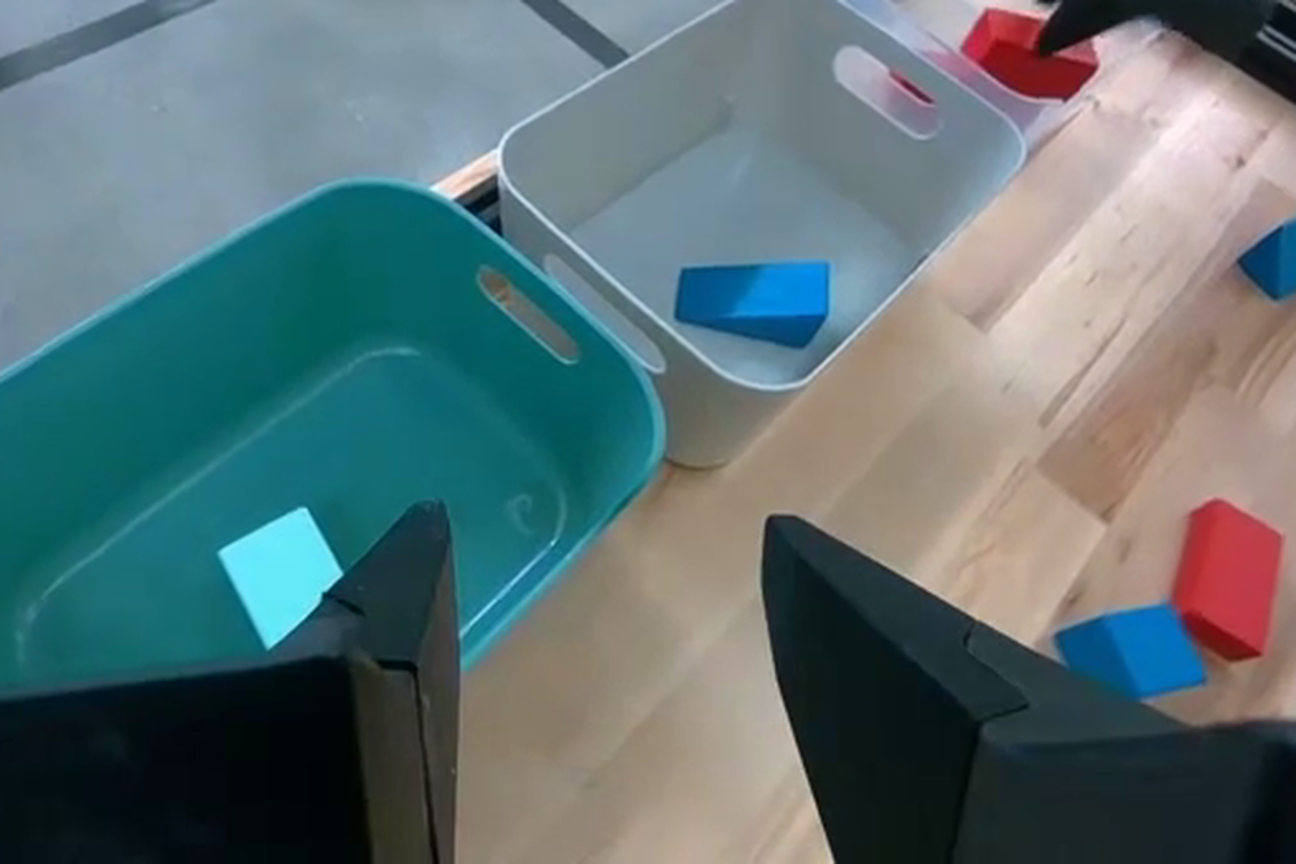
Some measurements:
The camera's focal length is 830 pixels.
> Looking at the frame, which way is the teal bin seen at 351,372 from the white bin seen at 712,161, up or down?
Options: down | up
down
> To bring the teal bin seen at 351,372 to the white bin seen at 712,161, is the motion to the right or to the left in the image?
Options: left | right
right
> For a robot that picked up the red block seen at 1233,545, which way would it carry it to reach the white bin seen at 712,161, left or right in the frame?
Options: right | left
left
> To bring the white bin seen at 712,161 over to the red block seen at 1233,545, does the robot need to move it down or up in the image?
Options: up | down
down
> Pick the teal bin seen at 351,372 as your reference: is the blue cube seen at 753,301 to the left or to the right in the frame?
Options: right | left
right
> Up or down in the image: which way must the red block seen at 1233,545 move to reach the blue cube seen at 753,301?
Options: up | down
up
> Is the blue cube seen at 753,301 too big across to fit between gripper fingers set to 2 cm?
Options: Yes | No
Yes
